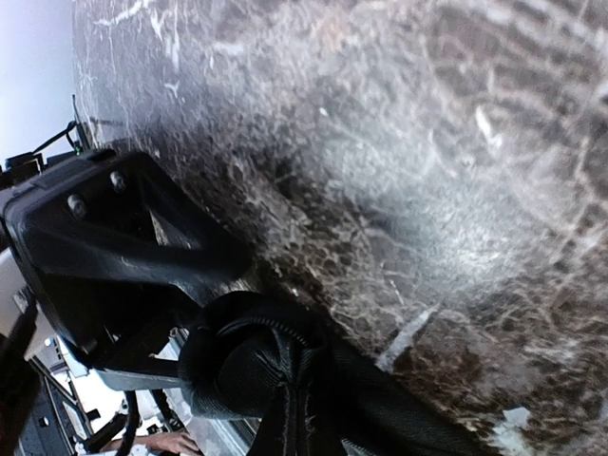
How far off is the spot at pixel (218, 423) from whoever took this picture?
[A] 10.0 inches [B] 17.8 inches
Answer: [A] 10.0 inches
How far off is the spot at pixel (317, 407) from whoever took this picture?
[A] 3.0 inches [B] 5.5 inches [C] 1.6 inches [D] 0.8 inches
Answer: [A] 3.0 inches
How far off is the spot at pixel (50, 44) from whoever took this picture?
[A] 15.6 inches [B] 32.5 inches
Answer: [A] 15.6 inches
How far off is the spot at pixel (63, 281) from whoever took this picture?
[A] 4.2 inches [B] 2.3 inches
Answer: [A] 4.2 inches
